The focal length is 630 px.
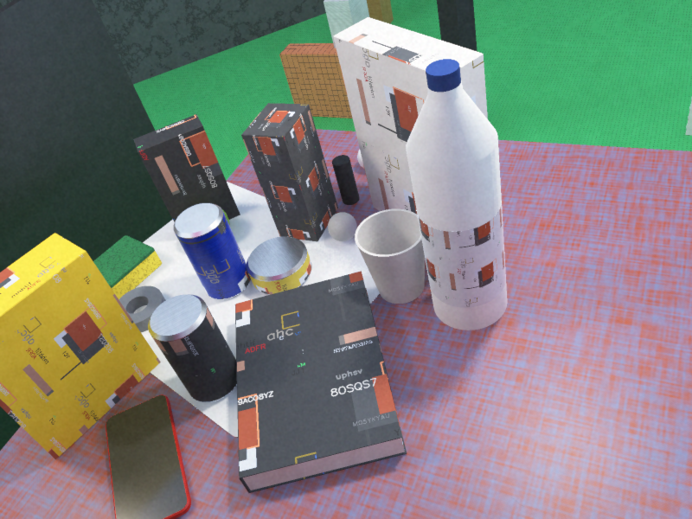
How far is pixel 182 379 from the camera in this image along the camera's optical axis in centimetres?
71.1

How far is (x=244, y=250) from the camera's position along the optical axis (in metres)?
0.93

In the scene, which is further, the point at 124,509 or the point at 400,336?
the point at 400,336

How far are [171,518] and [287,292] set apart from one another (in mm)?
289

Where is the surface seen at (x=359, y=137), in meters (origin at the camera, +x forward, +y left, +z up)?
(0.848, -0.018, 0.164)

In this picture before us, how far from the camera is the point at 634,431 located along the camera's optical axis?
607 millimetres

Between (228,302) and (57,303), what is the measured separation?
9.44 inches

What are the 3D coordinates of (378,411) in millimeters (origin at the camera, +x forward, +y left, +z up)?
(644, -33, -155)

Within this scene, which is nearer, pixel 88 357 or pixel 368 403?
pixel 368 403

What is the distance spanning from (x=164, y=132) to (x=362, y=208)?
0.989 ft

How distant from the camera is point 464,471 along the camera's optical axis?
0.61 m

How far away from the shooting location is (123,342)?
74.6 cm

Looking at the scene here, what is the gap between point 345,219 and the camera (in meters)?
0.87

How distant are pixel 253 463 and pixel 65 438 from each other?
9.78 inches

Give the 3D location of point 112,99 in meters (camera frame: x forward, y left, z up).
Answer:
(1.223, 0.452, 0.309)

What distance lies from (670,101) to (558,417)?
78.17 inches

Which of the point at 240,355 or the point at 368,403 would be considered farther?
the point at 240,355

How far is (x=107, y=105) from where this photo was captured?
1.22 meters

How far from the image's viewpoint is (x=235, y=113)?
9.359ft

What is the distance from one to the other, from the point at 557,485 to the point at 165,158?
646mm

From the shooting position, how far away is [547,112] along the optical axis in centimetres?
234.6
